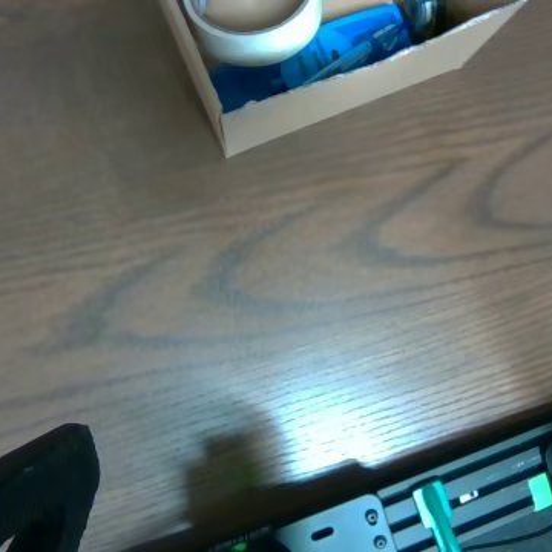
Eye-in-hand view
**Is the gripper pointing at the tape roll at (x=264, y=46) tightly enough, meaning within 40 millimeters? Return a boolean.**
false

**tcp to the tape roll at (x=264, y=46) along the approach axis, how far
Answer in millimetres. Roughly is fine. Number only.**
276

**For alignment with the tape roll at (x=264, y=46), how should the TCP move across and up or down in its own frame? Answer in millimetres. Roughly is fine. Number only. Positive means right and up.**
(-36, 66)

